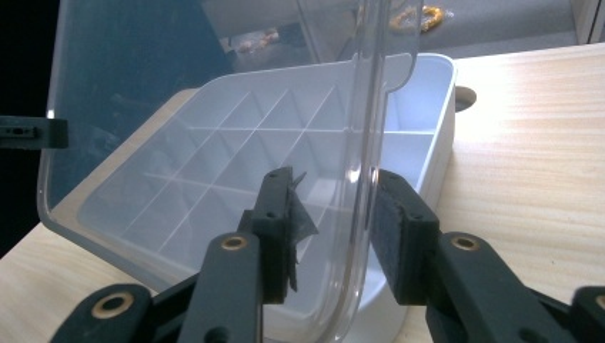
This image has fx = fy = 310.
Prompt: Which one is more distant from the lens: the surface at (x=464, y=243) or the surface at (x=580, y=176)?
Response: the surface at (x=580, y=176)

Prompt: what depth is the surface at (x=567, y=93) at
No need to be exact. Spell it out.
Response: twenty-nine centimetres

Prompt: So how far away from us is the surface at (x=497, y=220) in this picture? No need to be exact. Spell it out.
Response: twenty-three centimetres

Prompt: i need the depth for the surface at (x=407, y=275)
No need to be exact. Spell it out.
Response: eight centimetres

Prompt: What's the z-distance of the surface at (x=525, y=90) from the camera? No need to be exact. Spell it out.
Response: thirty-one centimetres

